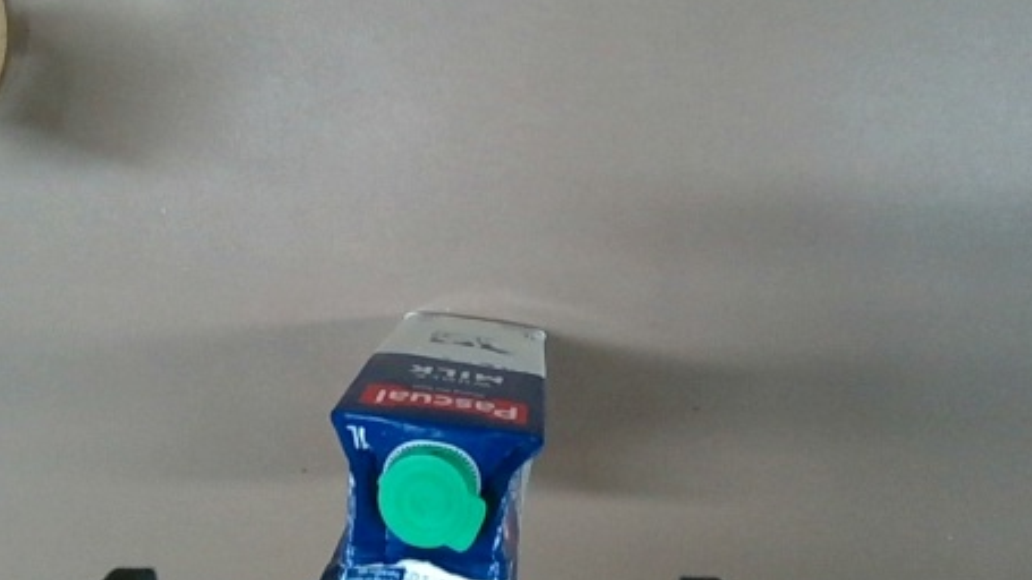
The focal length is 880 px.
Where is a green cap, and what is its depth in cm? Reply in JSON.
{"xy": [429, 499], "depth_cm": 27.8}
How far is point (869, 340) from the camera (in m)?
0.46
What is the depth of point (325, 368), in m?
0.48
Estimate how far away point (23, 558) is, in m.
0.51
